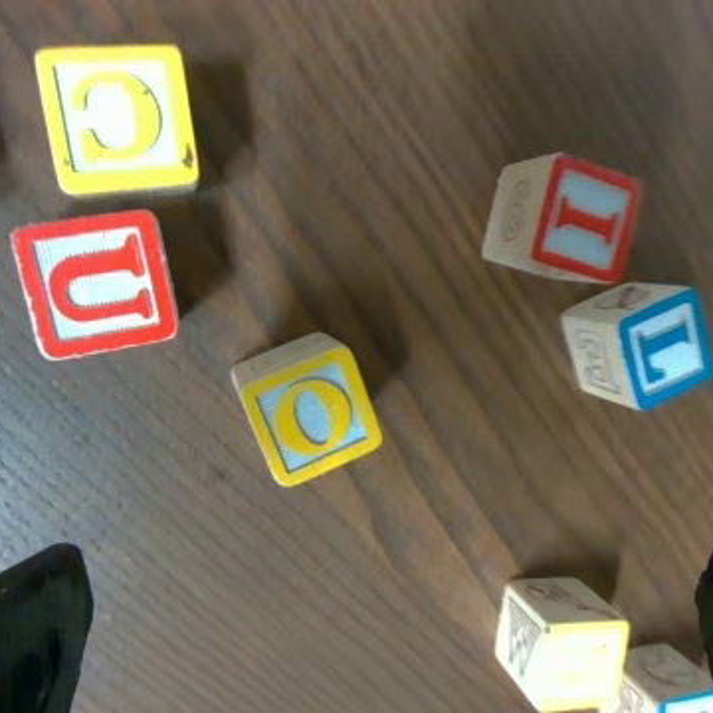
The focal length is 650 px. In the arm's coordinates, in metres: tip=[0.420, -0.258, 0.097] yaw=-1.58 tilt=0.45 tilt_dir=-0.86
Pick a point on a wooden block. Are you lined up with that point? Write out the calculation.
Wooden block: at (298, 385)
Where the gripper would land: (287, 445)
Error right in the picture ≈ 0.003 m
Error up in the picture ≈ 0.015 m
Picture right, in the arm's axes = (cos(yaw), sin(yaw)) = (cos(-1.58), sin(-1.58)) = (-0.009, -1.000)
Picture up, in the arm's axes = (-sin(yaw), cos(yaw)) = (1.000, -0.009)
Move = error right × picture right + error up × picture up = 0.003 × (-0.009, -1.000) + 0.015 × (1.000, -0.009) = (0.015, -0.003) m
Goal = tip + move = (0.420, -0.258) + (0.015, -0.003) = (0.435, -0.261) m
Distance to move = √(0.015² + (-0.003)²) = 0.015 m
Lined up (within 0.02 m)? 0.015 < 0.02, so yes
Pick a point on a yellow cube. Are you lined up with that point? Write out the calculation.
Yellow cube: at (113, 88)
Where the gripper would land: (287, 445)
Error right in the picture ≈ -0.037 m
Error up in the picture ≈ 0.084 m
Picture right, in the arm's axes = (cos(yaw), sin(yaw)) = (cos(-1.58), sin(-1.58)) = (-0.009, -1.000)
Picture up, in the arm's axes = (-sin(yaw), cos(yaw)) = (1.000, -0.009)
Move = error right × picture right + error up × picture up = -0.037 × (-0.009, -1.000) + 0.084 × (1.000, -0.009) = (0.084, 0.036) m
Goal = tip + move = (0.420, -0.258) + (0.084, 0.036) = (0.504, -0.222) m
Distance to move = √(0.084² + 0.036²) = 0.091 m
Lined up (within 0.02 m)? 0.091 ≥ 0.02, so no
